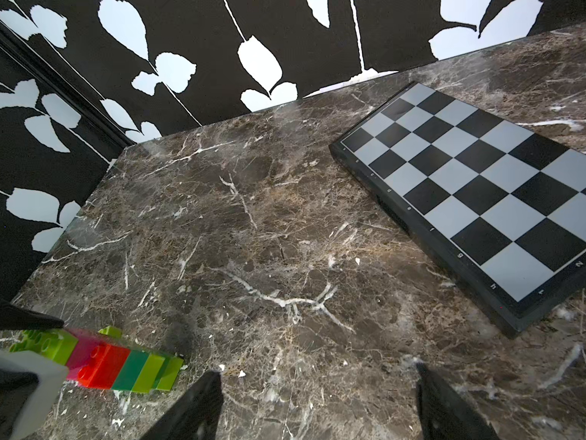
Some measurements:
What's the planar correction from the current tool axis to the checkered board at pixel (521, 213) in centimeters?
right 16.8, up 0.8
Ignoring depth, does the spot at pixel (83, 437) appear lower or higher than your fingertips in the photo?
lower
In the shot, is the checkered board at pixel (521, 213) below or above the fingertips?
above
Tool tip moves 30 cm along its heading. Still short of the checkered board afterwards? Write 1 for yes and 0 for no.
0
